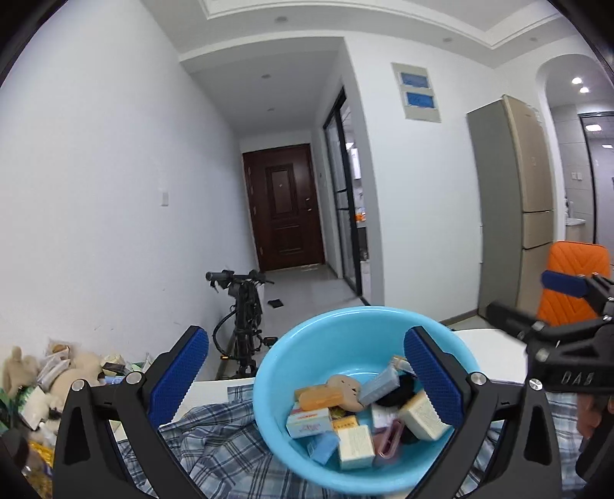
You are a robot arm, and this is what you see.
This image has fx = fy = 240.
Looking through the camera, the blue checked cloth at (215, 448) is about 273 mm away.
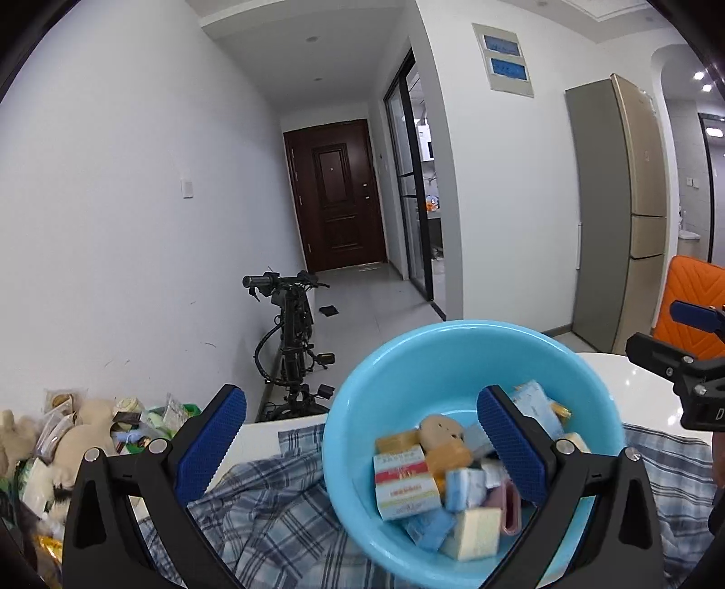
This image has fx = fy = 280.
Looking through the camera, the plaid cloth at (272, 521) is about 255 mm away.
